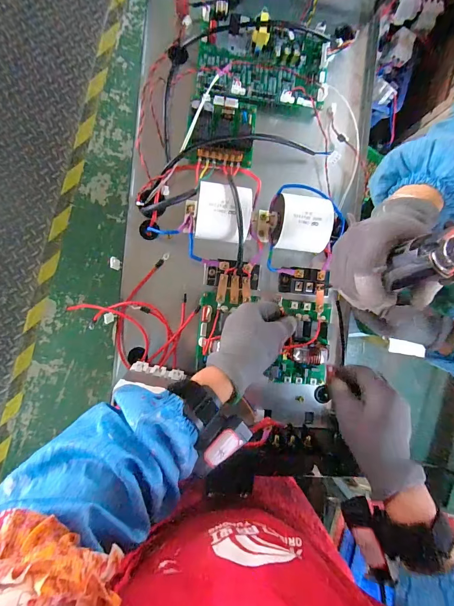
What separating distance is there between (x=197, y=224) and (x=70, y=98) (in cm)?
102.0

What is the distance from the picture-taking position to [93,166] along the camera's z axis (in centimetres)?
111.9

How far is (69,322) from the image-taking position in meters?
1.105

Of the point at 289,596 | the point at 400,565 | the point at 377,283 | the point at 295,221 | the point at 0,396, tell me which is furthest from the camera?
the point at 0,396

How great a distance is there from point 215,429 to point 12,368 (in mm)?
1051

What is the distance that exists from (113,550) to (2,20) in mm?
1561

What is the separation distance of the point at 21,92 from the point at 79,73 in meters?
0.200

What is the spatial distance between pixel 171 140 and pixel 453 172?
1.289 ft

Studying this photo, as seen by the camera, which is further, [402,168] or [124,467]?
[402,168]

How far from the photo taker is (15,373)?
1.088 m

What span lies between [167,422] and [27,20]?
4.829 feet

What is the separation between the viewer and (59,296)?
1.098 m

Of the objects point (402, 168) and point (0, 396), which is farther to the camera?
point (0, 396)

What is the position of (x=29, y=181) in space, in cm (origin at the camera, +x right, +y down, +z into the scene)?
(-66.9, -41.2, 107.9)

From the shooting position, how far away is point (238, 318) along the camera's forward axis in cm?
37.7

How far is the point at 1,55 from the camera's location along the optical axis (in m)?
1.074

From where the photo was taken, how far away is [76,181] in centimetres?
111.0

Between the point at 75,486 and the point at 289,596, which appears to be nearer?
the point at 289,596

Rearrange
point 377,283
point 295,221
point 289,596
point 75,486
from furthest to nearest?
1. point 295,221
2. point 377,283
3. point 75,486
4. point 289,596

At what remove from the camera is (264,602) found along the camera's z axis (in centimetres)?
16.7

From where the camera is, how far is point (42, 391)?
1100 millimetres

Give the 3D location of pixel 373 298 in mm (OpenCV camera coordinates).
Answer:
(127, -4, 276)

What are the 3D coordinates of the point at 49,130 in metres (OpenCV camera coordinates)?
(-0.609, -0.590, 1.093)
